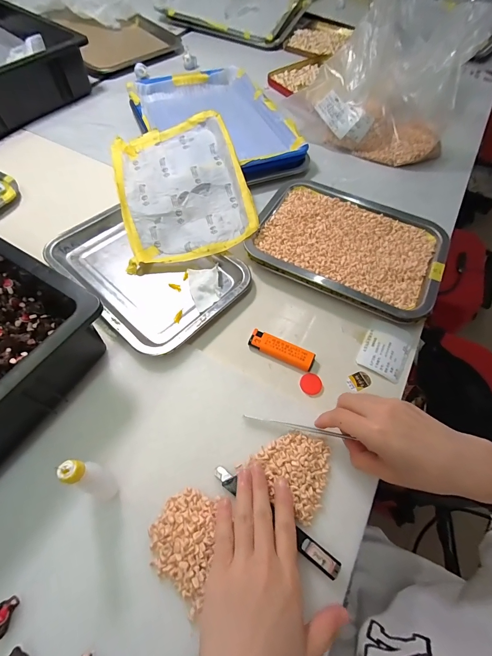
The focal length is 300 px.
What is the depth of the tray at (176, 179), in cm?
46.1
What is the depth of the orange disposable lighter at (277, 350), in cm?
37.2
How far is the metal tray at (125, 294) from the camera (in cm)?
42.0
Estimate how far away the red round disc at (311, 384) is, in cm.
35.8
